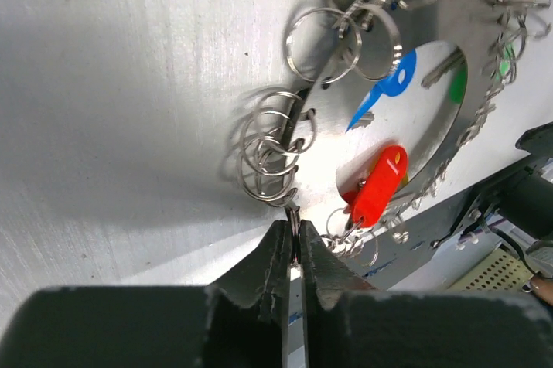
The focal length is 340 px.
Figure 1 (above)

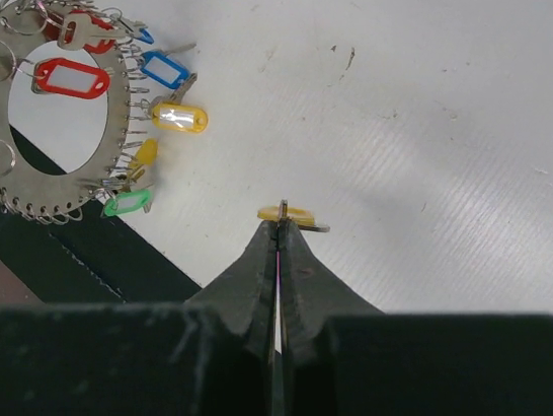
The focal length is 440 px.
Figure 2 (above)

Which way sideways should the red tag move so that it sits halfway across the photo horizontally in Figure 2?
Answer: right
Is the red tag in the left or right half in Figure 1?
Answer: right
